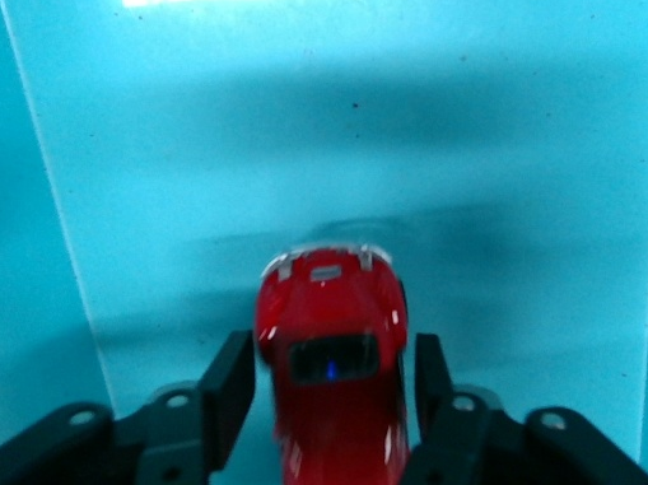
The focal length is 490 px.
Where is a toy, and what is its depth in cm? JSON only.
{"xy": [332, 320], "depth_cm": 14.2}
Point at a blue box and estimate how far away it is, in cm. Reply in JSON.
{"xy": [343, 103], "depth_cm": 16.5}
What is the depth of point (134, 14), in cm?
15.3
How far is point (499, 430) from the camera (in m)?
0.111
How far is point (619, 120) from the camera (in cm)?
17.2
